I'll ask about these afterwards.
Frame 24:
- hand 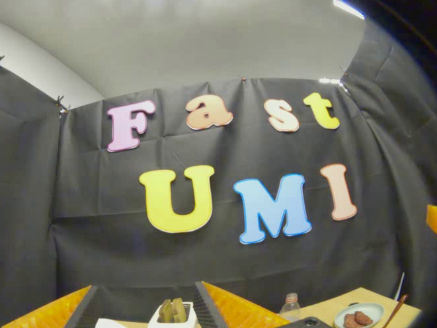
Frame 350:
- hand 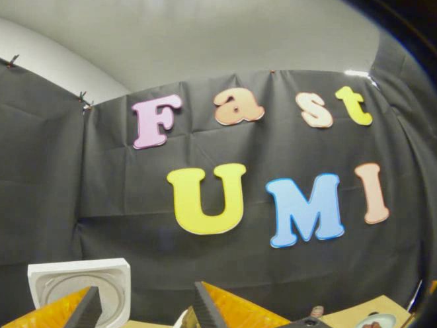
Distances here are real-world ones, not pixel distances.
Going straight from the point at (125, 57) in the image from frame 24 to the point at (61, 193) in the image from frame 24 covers 2237 mm.
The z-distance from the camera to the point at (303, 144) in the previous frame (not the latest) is 1045 mm.
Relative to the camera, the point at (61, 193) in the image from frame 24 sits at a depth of 926 mm.
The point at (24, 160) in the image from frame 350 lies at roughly 668 mm from the camera.
